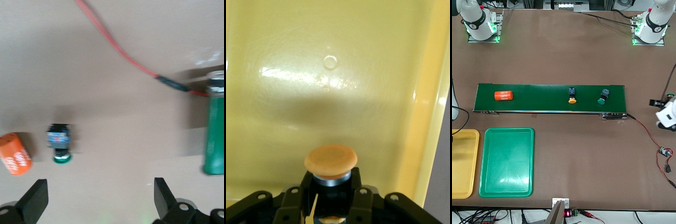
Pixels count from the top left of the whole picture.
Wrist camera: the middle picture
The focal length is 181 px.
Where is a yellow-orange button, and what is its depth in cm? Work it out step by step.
Pixel: (330, 160)
Edges: (304, 161), (357, 161)
Apparent span = 357 − 304 = 53 px
Actual span ≈ 4.1 cm
Distance from the camera = focal length × actual span / apparent span = 181 × 4.1 / 53 = 14.0 cm
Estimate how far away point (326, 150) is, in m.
0.154
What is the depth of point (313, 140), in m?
0.209
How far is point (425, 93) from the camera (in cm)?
21.7
